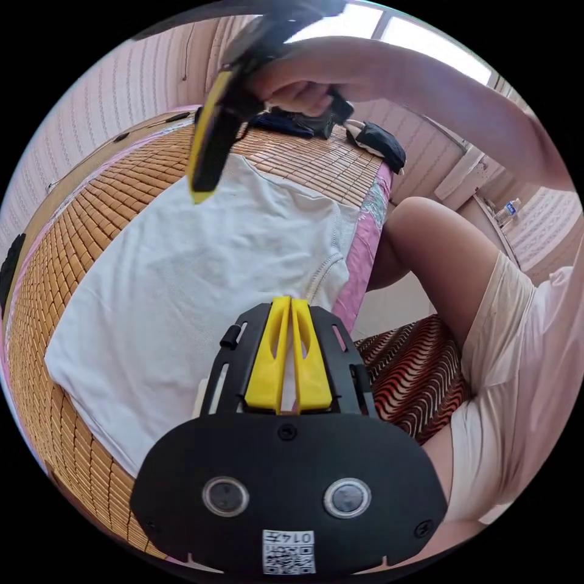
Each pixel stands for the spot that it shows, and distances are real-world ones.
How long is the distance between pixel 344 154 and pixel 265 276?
0.496 metres

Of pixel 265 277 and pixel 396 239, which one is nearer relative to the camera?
pixel 265 277

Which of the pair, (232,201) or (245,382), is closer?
(245,382)

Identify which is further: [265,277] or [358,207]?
[358,207]

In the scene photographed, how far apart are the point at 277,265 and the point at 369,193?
1.010ft

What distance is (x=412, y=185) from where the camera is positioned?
3.373 ft

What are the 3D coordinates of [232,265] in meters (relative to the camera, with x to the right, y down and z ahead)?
(-0.067, -0.034, 0.173)

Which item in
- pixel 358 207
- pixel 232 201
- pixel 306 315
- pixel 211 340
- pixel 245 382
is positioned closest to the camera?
pixel 245 382

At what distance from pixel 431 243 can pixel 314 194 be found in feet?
0.736

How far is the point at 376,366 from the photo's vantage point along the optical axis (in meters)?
0.331

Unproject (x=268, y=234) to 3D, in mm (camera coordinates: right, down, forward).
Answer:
(-32, -77, 198)

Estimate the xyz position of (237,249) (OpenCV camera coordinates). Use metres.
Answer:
(-0.065, -0.054, 0.181)

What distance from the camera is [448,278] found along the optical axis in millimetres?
218

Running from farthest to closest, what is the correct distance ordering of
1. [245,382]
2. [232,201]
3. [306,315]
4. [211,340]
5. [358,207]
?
[358,207] → [232,201] → [211,340] → [306,315] → [245,382]

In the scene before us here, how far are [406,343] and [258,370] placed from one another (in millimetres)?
368

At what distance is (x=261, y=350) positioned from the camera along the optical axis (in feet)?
0.264

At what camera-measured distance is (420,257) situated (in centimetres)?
26.7

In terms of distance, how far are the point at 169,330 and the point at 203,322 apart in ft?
0.120

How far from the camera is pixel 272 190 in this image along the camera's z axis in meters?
0.228

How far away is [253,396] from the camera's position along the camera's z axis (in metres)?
0.061

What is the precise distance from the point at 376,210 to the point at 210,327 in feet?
1.185

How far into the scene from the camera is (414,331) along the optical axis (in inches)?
13.22

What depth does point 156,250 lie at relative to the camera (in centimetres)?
16.3
